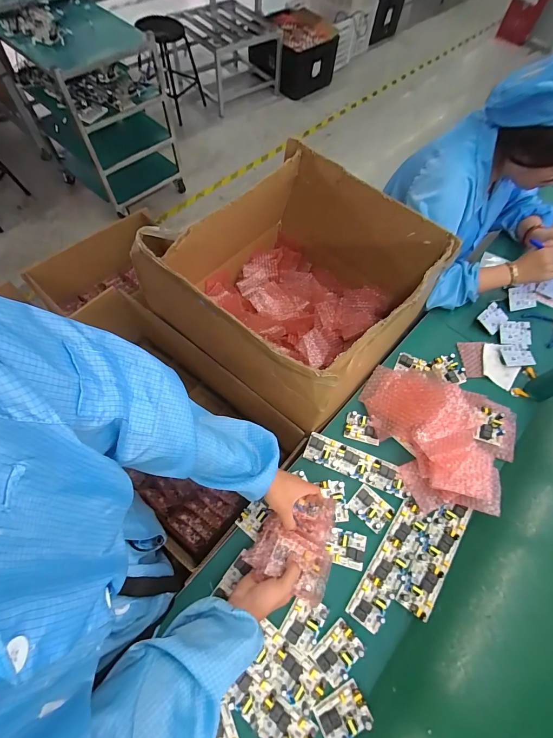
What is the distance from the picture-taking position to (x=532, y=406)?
0.775m

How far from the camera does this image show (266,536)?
0.541m

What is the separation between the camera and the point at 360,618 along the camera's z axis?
1.814ft

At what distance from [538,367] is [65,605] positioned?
104.7cm

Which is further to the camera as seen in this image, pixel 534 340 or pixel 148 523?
pixel 534 340

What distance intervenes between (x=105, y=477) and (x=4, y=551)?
3.44 inches

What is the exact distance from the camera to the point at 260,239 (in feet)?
3.693

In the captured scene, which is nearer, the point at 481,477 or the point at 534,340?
the point at 481,477

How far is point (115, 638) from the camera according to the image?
1.317 feet

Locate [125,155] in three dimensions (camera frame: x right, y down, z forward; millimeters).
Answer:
(-847, -1197, 1938)

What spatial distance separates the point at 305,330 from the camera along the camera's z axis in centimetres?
100.8

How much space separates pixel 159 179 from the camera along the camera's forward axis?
2.191 m

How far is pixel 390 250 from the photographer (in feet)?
2.940

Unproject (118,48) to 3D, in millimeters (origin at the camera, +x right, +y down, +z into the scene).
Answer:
(-723, -1463, 1609)

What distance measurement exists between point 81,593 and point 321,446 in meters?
0.525

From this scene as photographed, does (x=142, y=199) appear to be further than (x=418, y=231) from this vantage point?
Yes

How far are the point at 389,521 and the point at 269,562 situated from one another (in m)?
0.273

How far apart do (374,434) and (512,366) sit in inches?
16.89

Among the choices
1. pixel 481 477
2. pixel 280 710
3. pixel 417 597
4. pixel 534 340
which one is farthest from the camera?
pixel 534 340

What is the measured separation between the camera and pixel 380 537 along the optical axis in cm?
62.2

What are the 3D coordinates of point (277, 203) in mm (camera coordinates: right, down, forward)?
(7, -501, 1023)

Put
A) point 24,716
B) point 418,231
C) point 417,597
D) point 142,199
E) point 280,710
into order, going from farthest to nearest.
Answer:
point 142,199 → point 418,231 → point 417,597 → point 280,710 → point 24,716

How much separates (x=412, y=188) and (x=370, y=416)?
62.2 centimetres
